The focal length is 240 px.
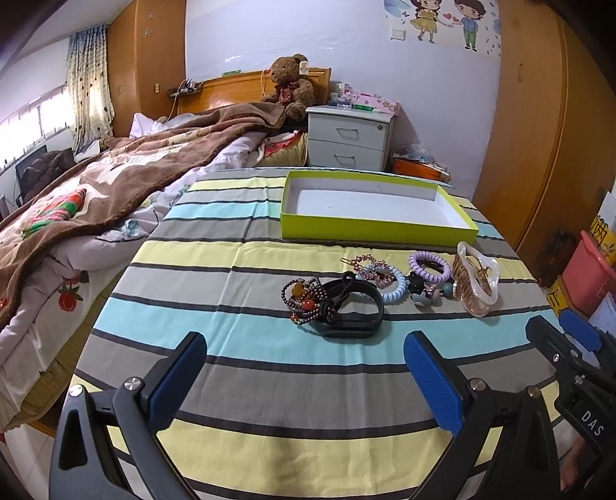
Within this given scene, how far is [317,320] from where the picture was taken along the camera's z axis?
0.601 ft

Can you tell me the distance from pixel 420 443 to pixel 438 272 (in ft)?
0.639

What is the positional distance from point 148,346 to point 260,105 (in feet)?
4.196

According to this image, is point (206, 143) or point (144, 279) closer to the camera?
point (144, 279)

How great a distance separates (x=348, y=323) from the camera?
181 millimetres

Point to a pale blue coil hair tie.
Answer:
[392,289]

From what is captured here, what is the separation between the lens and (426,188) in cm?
38.0

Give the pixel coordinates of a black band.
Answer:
[355, 307]

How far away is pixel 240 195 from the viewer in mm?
374

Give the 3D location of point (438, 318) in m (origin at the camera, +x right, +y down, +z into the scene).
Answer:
(0.131, 0.053, 0.201)

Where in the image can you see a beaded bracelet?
(303, 300)

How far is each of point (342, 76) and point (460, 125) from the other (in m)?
0.801

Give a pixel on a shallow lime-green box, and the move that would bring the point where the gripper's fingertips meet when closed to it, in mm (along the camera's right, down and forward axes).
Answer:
(379, 227), offset (90, -79, 138)

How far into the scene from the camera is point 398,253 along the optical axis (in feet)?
0.889

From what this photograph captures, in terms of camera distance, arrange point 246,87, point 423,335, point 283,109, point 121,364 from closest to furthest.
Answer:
point 423,335, point 121,364, point 283,109, point 246,87

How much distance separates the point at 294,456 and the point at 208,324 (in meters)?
0.131

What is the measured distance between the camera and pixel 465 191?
4.104 ft

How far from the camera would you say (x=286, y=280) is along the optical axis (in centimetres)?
23.5

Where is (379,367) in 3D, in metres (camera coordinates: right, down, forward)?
(0.059, 0.080, 0.167)

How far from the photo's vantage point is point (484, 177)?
1.028 meters

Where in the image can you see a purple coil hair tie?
(429,265)

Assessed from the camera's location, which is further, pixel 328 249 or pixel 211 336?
pixel 328 249
